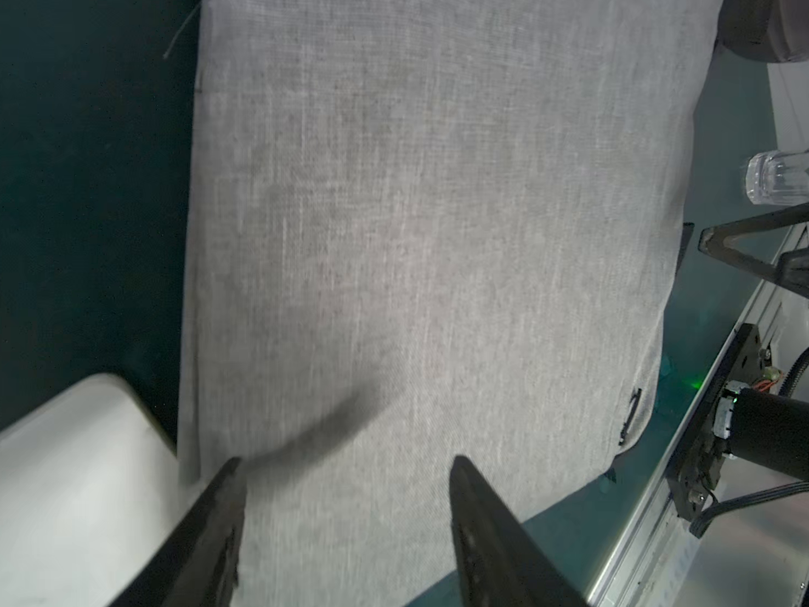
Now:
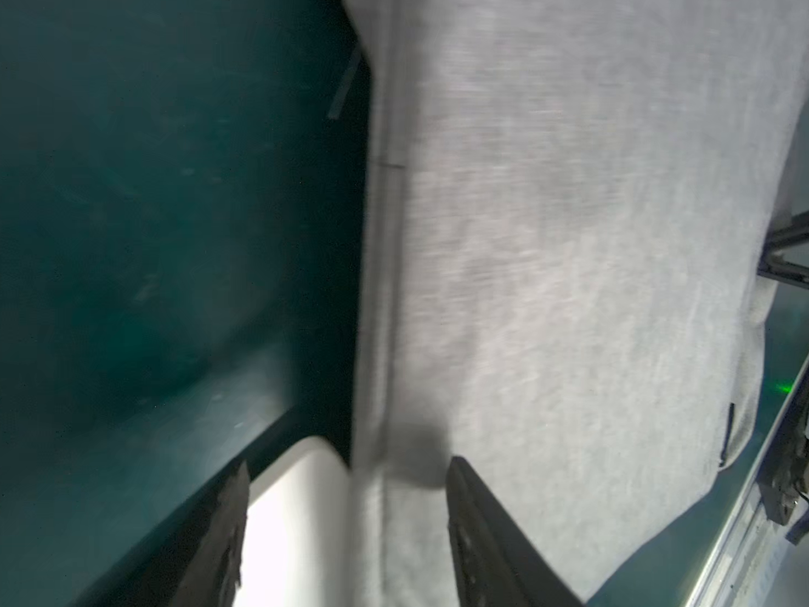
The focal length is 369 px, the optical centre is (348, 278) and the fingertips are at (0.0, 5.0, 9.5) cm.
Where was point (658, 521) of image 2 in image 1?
[541, 490]
